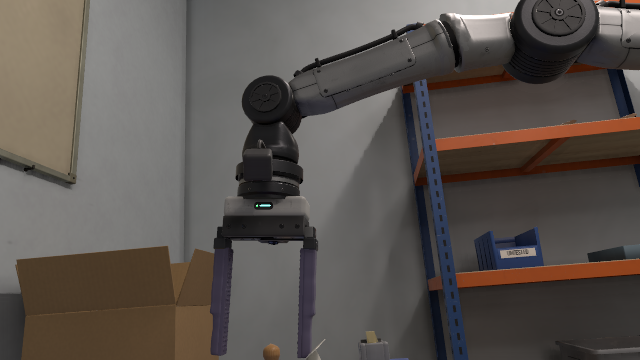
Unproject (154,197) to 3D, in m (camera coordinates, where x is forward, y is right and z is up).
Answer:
(1.675, -0.632, -0.067)

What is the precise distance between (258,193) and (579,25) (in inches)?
13.32

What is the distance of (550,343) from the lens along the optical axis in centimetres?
161.8

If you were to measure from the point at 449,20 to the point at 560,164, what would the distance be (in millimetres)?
1578

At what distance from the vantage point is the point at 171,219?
1.80m

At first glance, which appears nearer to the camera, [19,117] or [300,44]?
[19,117]

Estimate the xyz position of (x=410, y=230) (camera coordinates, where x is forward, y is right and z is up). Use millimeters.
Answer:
(1788, 369, -206)

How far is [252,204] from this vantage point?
0.43m

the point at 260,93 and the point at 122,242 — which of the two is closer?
the point at 260,93

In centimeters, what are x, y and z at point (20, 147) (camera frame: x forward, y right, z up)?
(102.8, -70.2, 7.6)

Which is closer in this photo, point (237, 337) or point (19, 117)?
point (19, 117)

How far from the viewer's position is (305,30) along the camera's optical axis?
2.09 meters

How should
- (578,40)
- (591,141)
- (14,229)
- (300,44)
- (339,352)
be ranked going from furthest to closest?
(300,44) > (339,352) > (591,141) > (14,229) > (578,40)

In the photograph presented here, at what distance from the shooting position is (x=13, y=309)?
3.198 ft

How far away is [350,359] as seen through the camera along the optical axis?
5.546ft

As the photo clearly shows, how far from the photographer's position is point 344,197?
1.86 m

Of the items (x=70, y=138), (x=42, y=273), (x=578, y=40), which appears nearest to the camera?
(x=578, y=40)

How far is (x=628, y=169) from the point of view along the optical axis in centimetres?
174.2

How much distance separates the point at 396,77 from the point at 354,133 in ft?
4.86

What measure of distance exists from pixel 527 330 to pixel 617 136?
76.3 centimetres

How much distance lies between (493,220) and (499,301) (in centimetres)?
31.3

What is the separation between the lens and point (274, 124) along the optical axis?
0.45 m

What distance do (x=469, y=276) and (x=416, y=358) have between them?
0.55m
